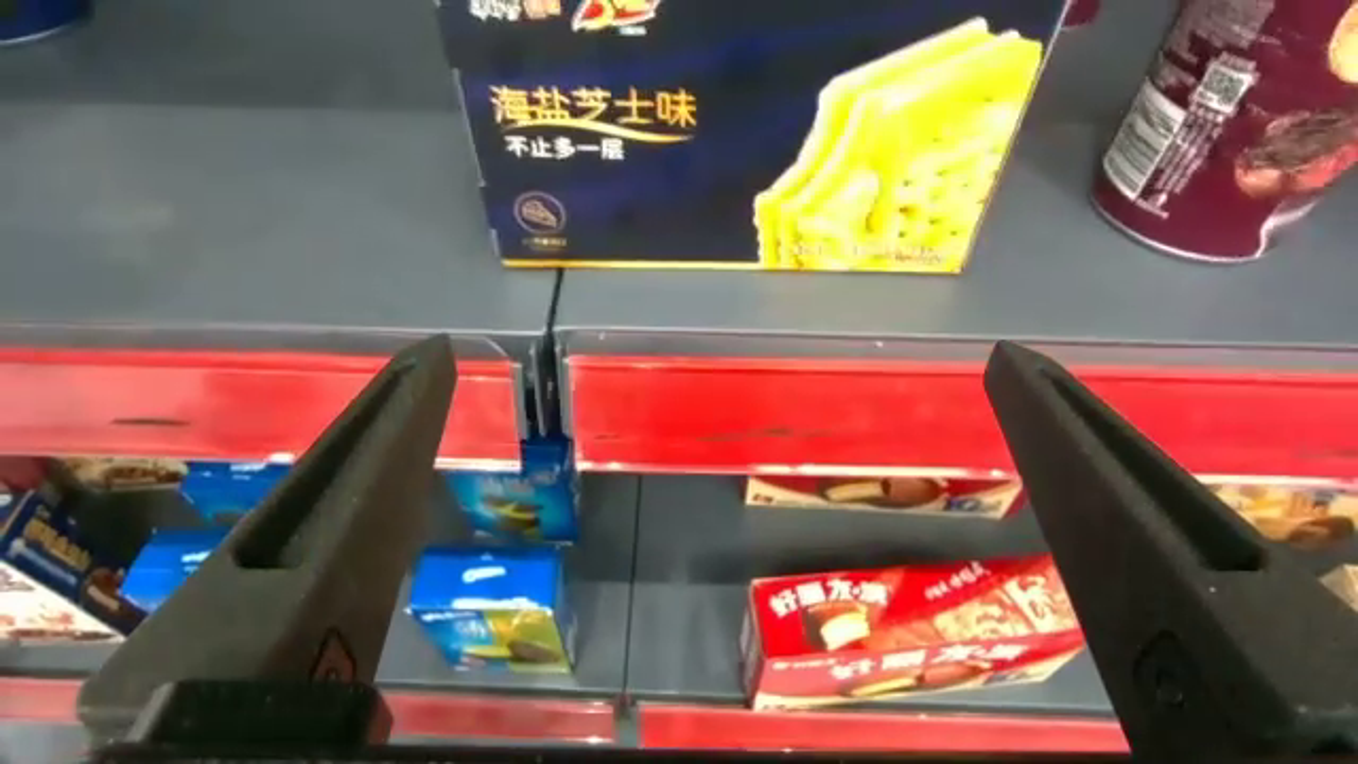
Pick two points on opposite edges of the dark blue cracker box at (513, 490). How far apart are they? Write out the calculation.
Real size ~ 9.9 cm
Opposite edges: (450, 490), (576, 490)
Size in pixels = 576 - 450 = 126 px
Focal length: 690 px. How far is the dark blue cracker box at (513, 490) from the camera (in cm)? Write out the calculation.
Distance = focal length * real size / size in pixels = 690 * 9.9 / 126 = 54.2 cm
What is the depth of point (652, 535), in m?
0.616
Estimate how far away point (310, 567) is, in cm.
7.4
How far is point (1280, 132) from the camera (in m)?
0.206
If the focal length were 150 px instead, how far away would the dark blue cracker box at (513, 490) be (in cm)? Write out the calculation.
Distance = focal length * real size / size in pixels = 150 * 9.9 / 126 = 11.8 cm
